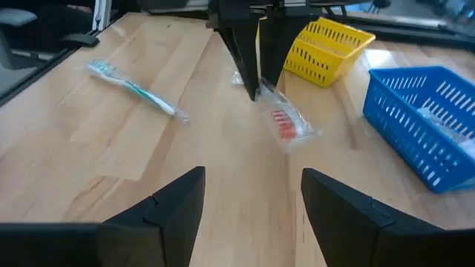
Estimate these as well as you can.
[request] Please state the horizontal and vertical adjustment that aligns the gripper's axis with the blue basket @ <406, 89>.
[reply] 0.21 m right, 0.00 m up
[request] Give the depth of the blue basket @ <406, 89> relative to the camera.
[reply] Roughly 0.31 m
